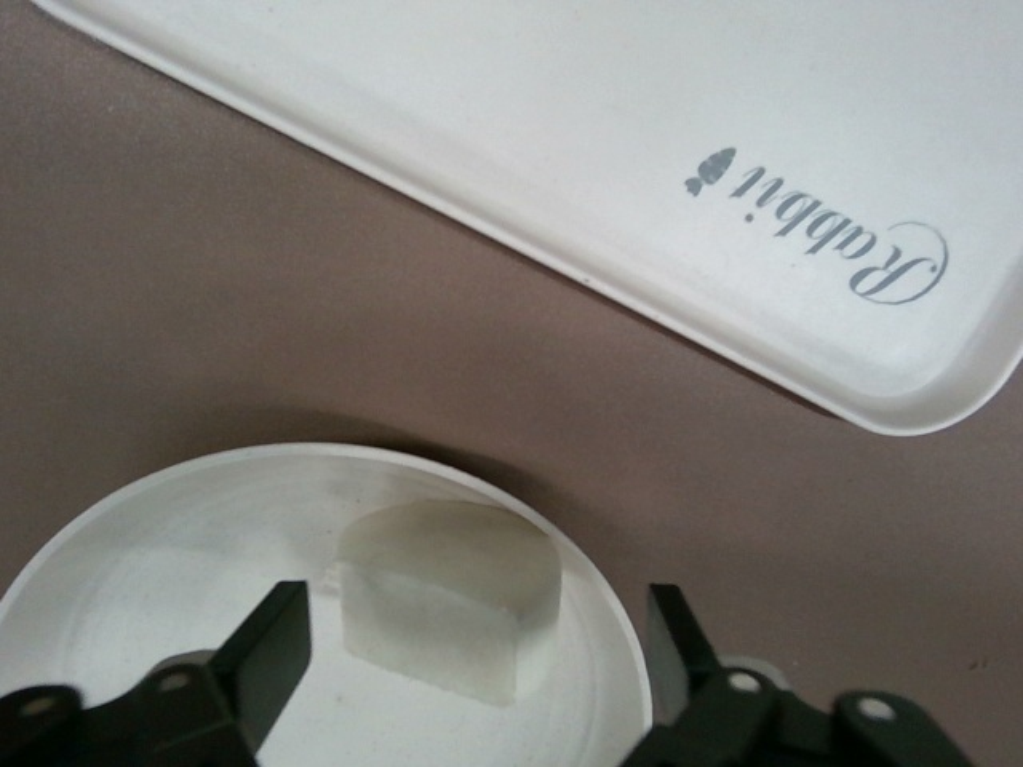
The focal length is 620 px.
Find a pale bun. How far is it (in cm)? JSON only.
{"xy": [453, 596], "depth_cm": 15.4}
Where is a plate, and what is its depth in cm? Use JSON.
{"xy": [175, 606], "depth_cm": 18.5}
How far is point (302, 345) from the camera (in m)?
0.18
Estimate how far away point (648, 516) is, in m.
0.20
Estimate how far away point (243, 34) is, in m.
0.15
